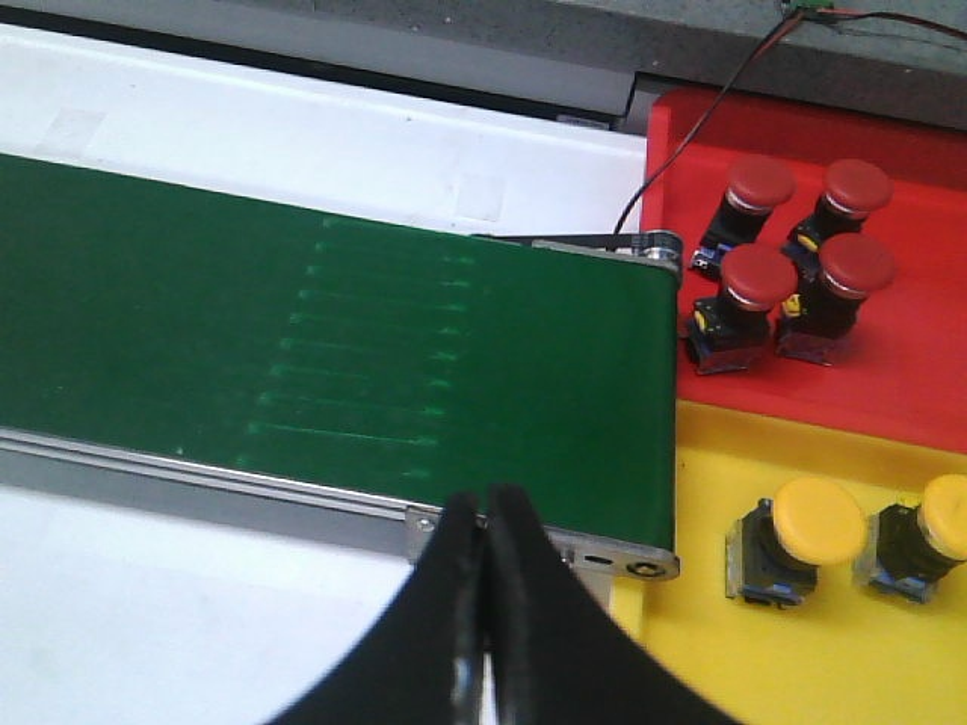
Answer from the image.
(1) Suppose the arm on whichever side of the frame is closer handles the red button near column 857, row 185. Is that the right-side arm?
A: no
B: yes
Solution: B
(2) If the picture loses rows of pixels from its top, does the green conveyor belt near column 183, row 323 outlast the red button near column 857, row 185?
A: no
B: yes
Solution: B
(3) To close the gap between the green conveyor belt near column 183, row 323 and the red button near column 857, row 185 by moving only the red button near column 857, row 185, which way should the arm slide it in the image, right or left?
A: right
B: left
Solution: B
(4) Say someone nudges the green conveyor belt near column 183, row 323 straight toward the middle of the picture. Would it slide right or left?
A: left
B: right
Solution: B
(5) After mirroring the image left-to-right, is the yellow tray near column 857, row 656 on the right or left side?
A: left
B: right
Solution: A
